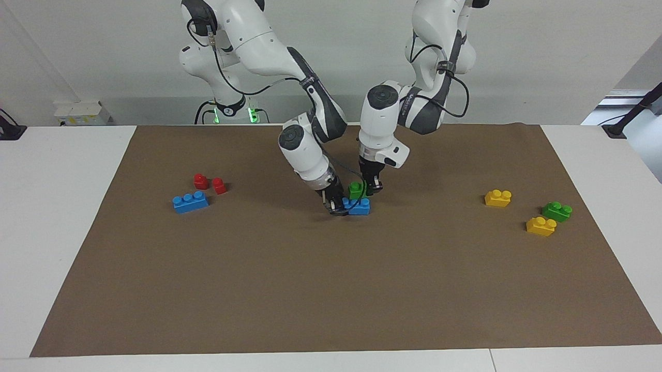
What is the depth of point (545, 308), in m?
0.85
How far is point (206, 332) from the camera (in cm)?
80.3
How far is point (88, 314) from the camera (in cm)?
82.2
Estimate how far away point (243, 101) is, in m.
1.30
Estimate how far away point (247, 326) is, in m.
0.81
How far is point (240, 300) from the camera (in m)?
0.85
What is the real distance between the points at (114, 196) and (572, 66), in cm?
235.8
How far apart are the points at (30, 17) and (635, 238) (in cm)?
257.3
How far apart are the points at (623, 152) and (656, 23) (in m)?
0.99
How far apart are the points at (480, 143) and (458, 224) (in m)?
0.38
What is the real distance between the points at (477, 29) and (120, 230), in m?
1.80
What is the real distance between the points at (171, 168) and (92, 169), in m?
0.27
